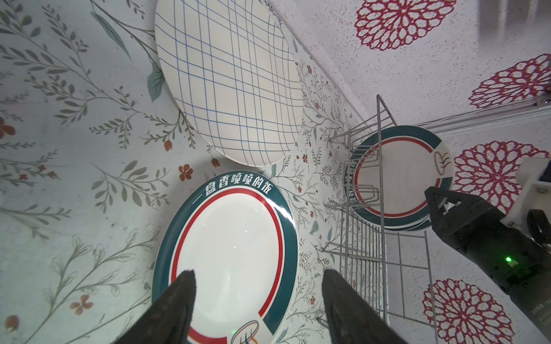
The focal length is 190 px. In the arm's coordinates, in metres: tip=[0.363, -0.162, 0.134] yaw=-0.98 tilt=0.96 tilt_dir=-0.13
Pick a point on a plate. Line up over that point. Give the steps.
Plate: pixel (230, 237)
Going straight down, the gripper lands at: (177, 248)
Error right in the image: about 0.066 m
Error up in the image: about 0.001 m
Image right, in the arm's axes = (cos(yaw), sin(yaw)) = (cos(-0.98), sin(-0.98)) = (0.557, -0.830)
Image up, in the arm's axes = (-sin(yaw), cos(yaw)) = (0.830, 0.557)
Move = error right * image right + error up * image up = 0.066 * (0.557, -0.830) + 0.001 * (0.830, 0.557) = (0.038, -0.054) m
Target = tip + move = (0.363, -0.162) + (0.038, -0.054) = (0.401, -0.216) m
Length of the move = sqrt(0.038^2 + (-0.054)^2) = 0.066 m
Lined up before the move (within 0.02 m)? 0.066 >= 0.02, so no
